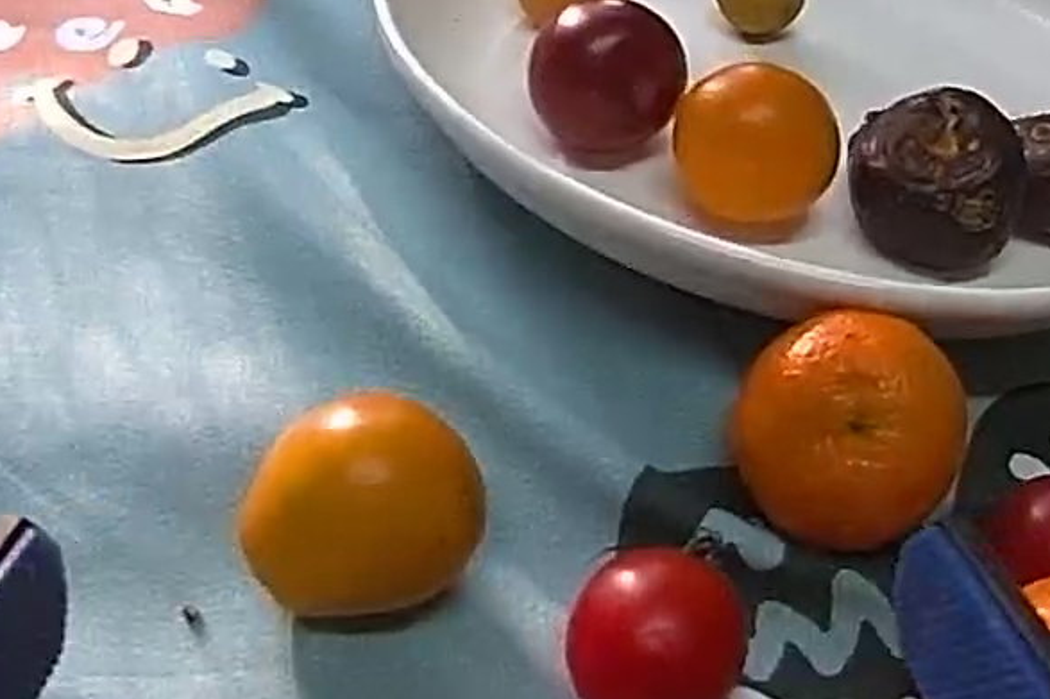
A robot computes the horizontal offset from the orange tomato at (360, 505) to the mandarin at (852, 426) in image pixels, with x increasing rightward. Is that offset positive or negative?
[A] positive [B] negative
[A]
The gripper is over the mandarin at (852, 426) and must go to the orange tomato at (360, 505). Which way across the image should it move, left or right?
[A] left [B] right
[A]
